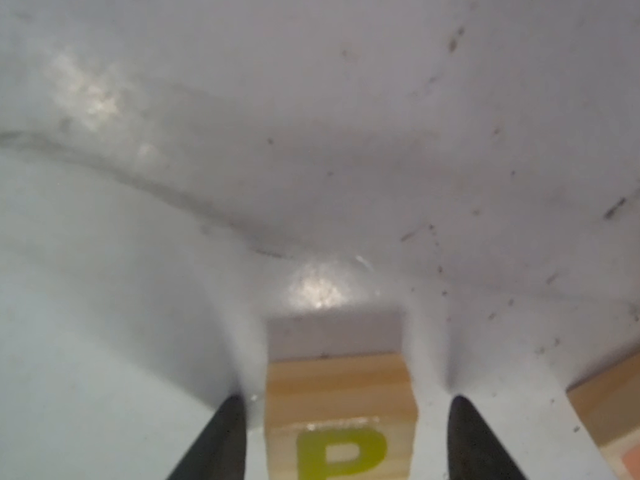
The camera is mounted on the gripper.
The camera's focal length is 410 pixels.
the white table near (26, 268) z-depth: 0.08 m
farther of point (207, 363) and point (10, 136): point (207, 363)
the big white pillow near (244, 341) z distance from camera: not in this picture
